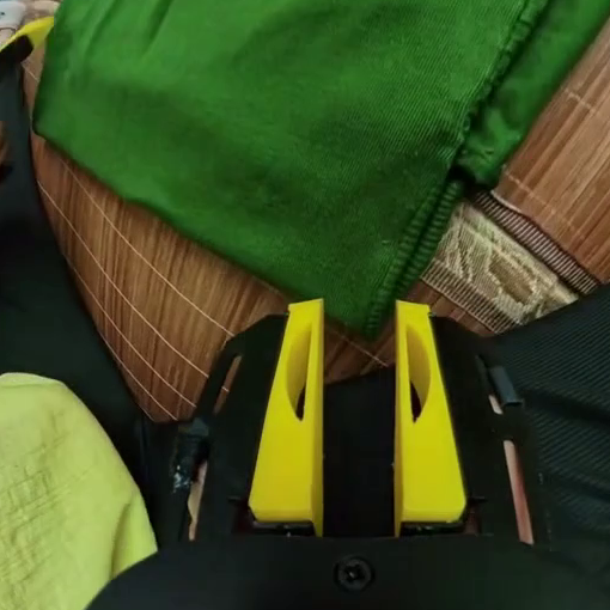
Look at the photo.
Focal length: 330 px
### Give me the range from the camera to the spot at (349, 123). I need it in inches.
6.5 inches.

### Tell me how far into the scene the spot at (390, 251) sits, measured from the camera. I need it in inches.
7.0 inches.

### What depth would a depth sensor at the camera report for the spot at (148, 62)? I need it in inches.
8.5 inches.

